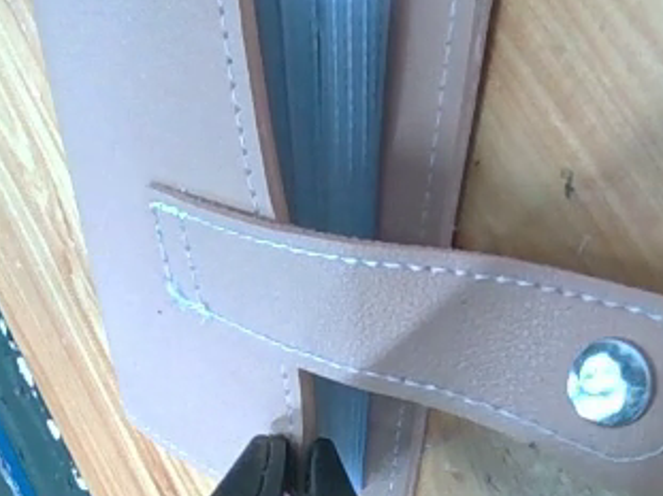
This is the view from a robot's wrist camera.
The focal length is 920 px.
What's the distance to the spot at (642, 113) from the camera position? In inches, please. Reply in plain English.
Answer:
4.2 inches from the camera.
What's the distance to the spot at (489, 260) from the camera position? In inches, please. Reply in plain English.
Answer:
4.2 inches from the camera.
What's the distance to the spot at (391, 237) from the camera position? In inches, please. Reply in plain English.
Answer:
5.2 inches from the camera.
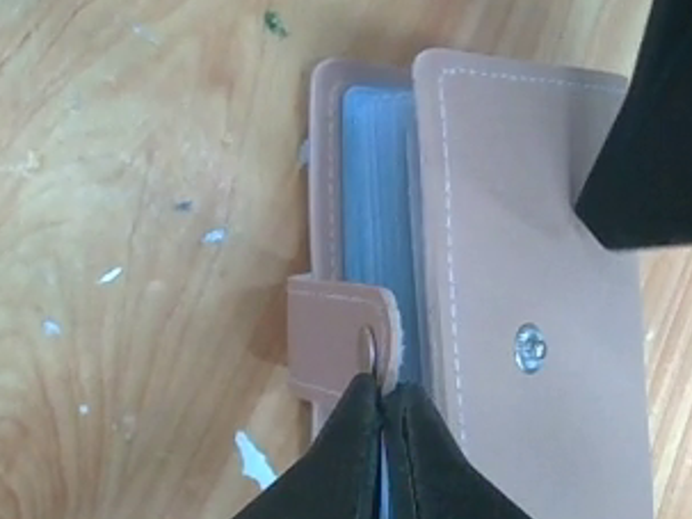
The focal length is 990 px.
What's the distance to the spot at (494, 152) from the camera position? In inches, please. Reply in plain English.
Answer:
7.0 inches from the camera.
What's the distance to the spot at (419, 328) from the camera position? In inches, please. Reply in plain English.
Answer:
7.0 inches from the camera.
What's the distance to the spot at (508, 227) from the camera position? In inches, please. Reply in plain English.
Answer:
7.0 inches from the camera.
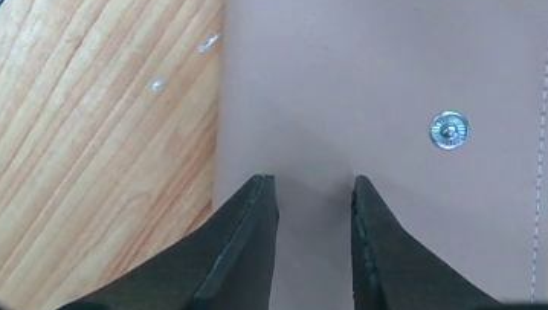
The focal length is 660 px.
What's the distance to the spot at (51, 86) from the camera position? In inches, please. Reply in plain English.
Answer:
6.4 inches from the camera.
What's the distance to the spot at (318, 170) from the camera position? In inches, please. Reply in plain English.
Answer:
5.9 inches from the camera.
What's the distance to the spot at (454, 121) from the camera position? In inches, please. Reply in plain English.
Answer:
5.7 inches from the camera.
